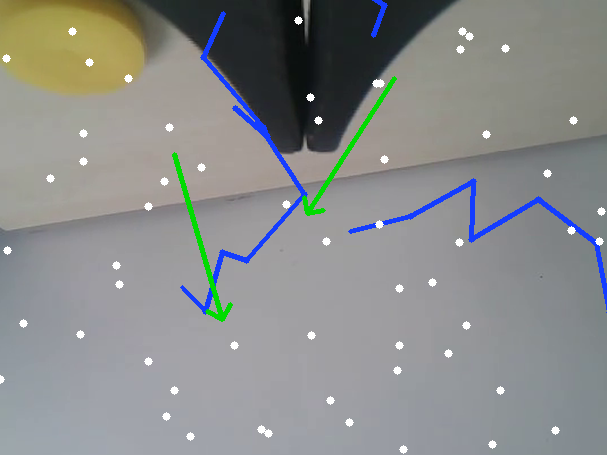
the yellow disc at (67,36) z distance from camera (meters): 0.384
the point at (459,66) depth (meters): 0.536
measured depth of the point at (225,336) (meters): 0.655
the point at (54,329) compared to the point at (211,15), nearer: point at (211,15)
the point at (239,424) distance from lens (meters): 0.613
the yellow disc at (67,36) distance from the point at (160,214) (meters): 0.368
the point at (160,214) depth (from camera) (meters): 0.734
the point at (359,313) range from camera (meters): 0.646
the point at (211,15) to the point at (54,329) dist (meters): 0.702
